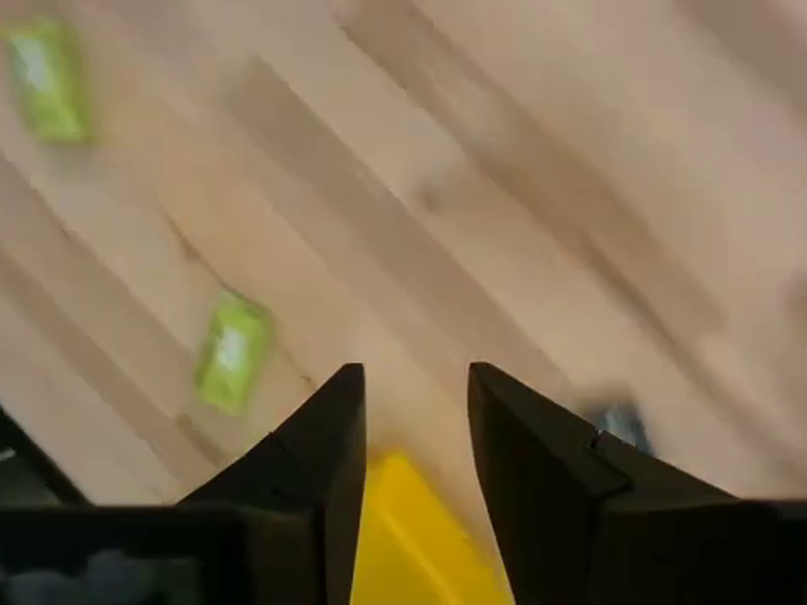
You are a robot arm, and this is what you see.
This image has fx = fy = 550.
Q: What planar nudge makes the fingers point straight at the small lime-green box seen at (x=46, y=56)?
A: 166 millimeters left, 75 millimeters up
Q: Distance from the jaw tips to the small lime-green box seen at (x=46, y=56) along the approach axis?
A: 181 millimeters
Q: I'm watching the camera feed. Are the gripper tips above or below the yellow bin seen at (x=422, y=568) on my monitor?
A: above
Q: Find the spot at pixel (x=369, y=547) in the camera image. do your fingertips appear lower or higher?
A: higher
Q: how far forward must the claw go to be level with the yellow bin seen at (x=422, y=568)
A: 84 millimeters
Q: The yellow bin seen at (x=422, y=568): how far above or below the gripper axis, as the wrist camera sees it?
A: 135 millimeters down
